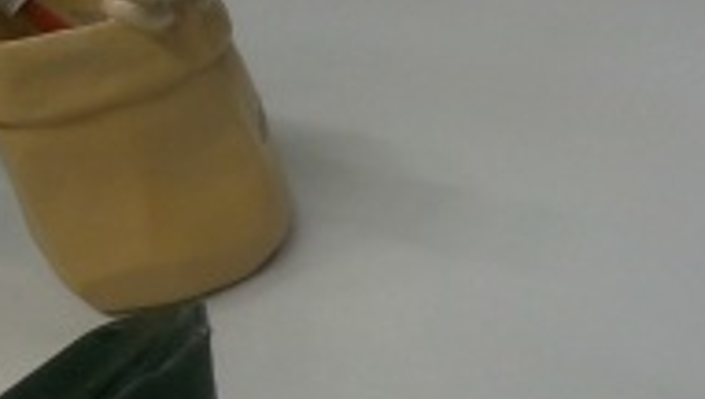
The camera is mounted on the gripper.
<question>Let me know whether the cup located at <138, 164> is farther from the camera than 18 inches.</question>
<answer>no</answer>
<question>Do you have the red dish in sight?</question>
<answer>no</answer>
